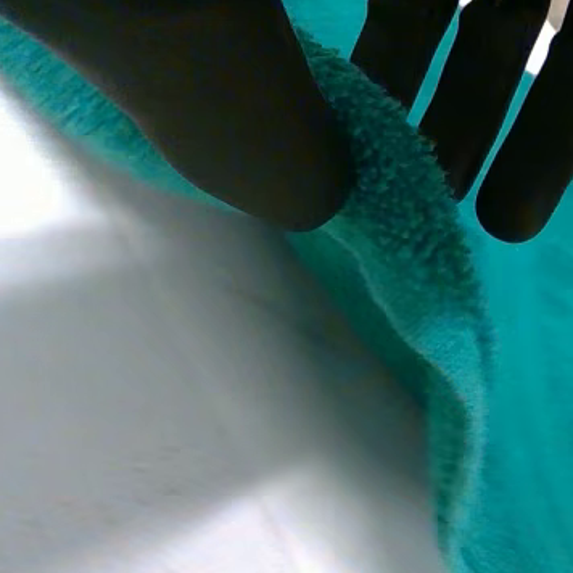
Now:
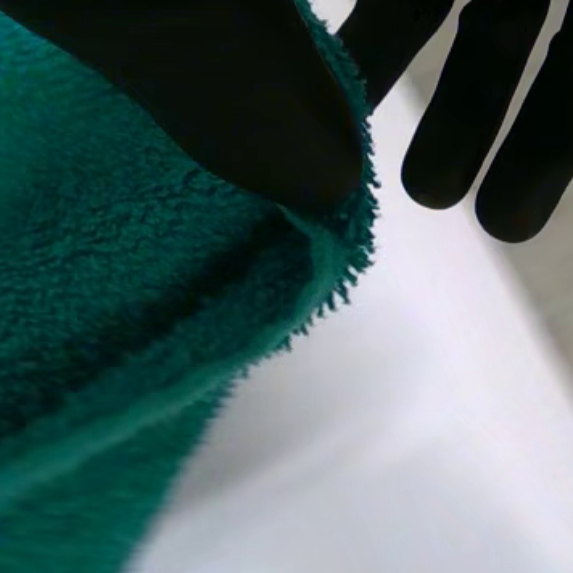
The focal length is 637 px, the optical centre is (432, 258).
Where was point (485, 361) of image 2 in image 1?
out of view
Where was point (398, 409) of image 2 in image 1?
out of view
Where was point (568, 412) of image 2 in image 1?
out of view
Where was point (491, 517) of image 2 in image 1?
out of view
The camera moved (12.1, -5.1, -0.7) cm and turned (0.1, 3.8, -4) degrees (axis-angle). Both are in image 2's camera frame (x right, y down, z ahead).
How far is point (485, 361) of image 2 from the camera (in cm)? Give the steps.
Same point in image 1: out of view, so can't triangulate
Depth by eye ~ 51.1 cm
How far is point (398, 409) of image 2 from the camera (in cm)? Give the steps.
Same point in image 1: out of view, so can't triangulate
Depth by eye ~ 39.8 cm
